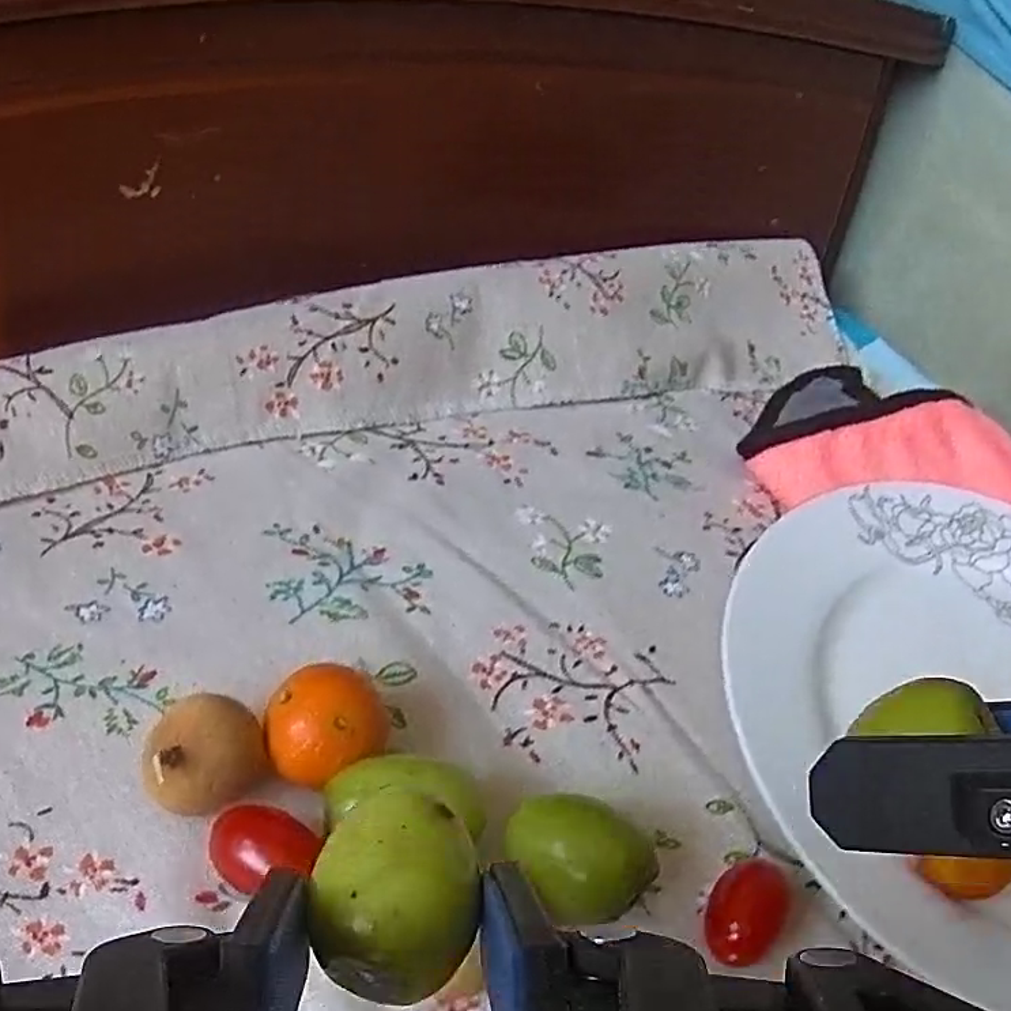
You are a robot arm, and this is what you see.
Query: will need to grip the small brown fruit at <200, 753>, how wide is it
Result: About 0.031 metres across.
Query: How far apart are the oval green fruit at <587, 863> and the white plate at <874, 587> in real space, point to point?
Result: approx 0.160 metres
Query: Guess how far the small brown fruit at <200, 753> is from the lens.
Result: About 0.226 metres.
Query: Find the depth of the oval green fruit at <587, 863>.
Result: About 0.214 metres.
